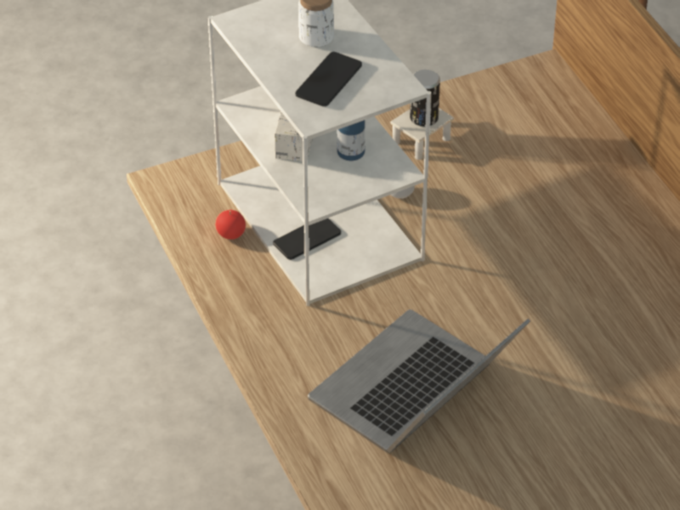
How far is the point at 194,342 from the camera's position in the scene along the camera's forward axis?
5.526 meters

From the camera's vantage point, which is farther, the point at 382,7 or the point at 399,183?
the point at 382,7

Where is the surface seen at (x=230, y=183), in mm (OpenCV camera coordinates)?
(-246, -162, 4650)

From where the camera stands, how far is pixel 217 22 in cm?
431.4

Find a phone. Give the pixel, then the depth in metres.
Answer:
(328, 79), 4.171 metres

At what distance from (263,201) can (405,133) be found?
0.368 m

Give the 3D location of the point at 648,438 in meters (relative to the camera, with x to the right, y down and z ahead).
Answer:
(0.617, 0.367, 4.135)

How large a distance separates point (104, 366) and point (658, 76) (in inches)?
69.15

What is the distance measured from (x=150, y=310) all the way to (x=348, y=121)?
166.1 centimetres

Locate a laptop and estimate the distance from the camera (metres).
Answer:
(401, 379), 4.229 metres

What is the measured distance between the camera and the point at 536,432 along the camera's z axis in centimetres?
414.6

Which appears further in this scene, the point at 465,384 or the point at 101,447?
the point at 101,447

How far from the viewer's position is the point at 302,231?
14.855 feet

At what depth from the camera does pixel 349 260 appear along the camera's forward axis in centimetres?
447.6

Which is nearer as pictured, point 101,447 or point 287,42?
point 287,42

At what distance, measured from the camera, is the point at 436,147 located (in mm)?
4750

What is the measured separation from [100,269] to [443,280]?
5.090 ft

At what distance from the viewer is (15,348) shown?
551.3 cm

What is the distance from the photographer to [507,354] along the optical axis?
14.090ft
